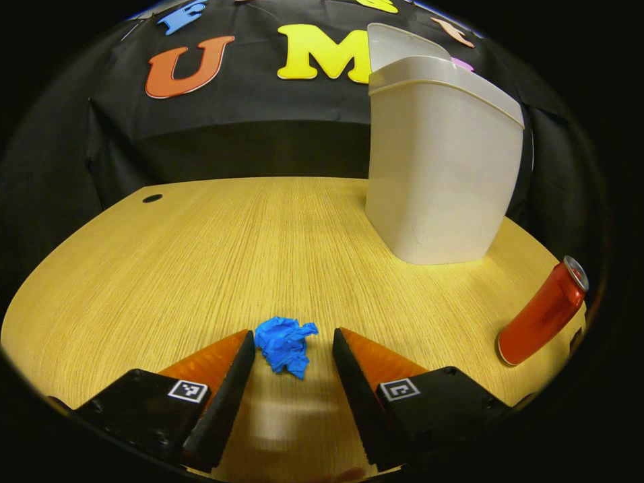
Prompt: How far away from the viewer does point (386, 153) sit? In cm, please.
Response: 22.8 cm

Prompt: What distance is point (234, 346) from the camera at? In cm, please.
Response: 11.1 cm

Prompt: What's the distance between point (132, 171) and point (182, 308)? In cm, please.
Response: 64.2 cm

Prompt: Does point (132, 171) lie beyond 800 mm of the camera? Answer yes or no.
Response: no

